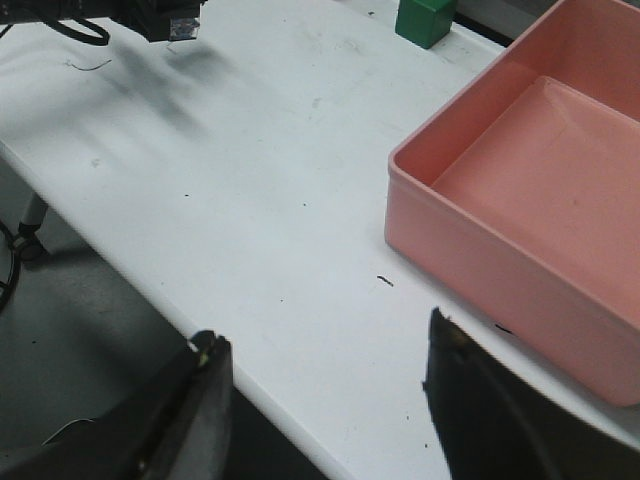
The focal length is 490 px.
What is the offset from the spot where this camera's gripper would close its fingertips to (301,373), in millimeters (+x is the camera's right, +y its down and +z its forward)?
(-14, 74, 244)

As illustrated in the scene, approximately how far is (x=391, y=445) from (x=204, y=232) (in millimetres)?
224

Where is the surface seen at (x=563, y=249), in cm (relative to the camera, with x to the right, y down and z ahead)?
(21.0, 1.8, 42.3)

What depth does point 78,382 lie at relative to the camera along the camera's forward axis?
104.8 centimetres

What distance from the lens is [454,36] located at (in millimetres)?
590

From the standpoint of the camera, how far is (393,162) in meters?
0.345

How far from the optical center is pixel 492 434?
0.250 feet

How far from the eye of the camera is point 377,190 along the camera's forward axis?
1.507ft

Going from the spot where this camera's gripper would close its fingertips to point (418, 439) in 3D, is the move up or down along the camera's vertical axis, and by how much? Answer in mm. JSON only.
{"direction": "down", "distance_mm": 112}

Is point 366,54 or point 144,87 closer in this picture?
point 144,87

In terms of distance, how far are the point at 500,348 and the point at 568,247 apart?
0.383ft

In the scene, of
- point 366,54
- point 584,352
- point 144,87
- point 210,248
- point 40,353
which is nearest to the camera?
point 584,352

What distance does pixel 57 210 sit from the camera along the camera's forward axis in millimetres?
440

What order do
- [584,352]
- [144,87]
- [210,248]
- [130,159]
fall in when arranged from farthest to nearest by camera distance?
[144,87]
[130,159]
[210,248]
[584,352]

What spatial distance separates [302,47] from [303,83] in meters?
0.061

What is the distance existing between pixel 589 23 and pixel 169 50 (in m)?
0.437

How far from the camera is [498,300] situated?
0.361 meters

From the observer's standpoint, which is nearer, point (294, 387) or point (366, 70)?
point (294, 387)

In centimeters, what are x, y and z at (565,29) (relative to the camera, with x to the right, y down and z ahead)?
(24.8, -19.8, 49.5)

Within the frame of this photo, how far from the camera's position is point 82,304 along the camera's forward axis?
3.766 ft

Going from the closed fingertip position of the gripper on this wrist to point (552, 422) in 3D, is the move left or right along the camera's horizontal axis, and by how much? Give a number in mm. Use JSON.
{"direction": "right", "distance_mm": 31}

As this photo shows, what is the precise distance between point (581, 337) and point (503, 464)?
0.292 m

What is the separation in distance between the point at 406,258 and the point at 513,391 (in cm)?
34.0

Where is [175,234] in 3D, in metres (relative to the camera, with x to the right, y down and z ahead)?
(-0.121, 0.005, 0.422)

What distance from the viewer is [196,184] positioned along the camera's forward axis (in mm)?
453

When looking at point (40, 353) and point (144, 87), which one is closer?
point (144, 87)

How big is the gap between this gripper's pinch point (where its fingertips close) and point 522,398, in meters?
0.048
